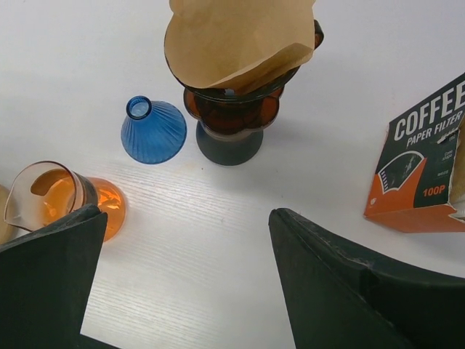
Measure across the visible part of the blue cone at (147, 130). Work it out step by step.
True span ≈ 9.3 cm
Opposite edges: (122, 125), (184, 138)
Apparent span = √((184 - 122)² + (138 - 125)²) = 63 px
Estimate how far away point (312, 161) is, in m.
0.412
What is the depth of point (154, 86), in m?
0.466
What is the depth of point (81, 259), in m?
0.120
